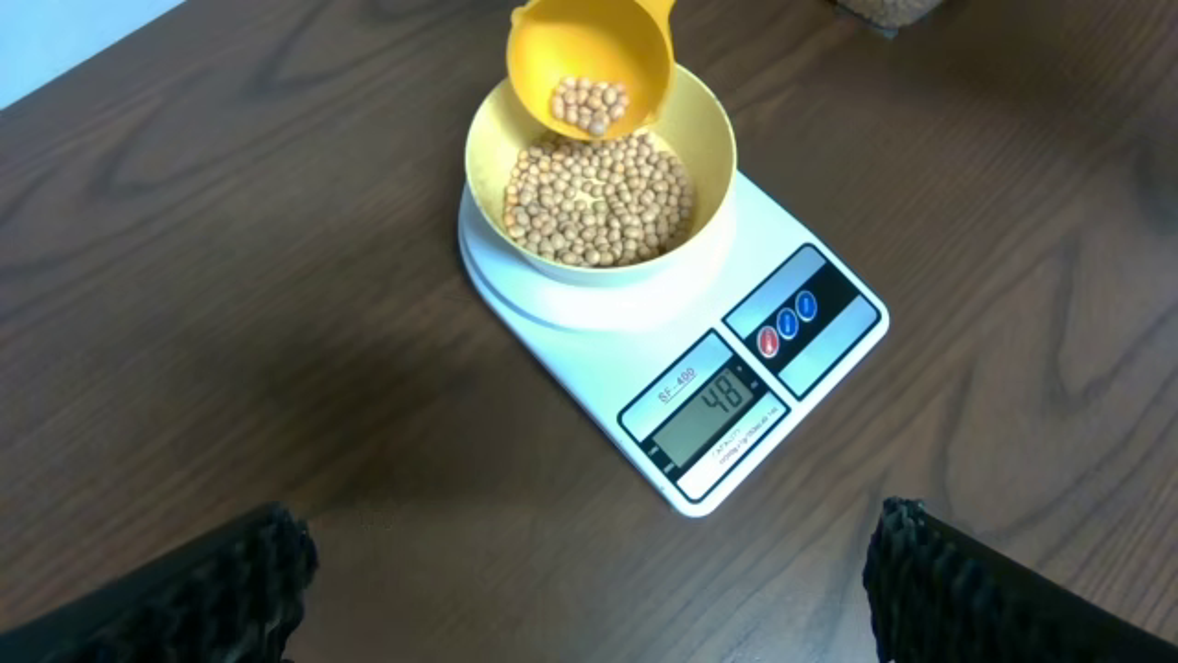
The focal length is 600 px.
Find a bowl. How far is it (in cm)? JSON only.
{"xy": [692, 127], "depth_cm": 29.0}
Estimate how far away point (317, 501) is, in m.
0.287
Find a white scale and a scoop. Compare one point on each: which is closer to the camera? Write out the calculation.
White scale: at (696, 356), depth ≈ 29.2 cm
Scoop: at (599, 39), depth ≈ 23.6 cm
Depths: 23.6 < 29.2
Closer: scoop
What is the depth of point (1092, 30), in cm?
39.7
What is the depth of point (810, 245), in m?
0.315
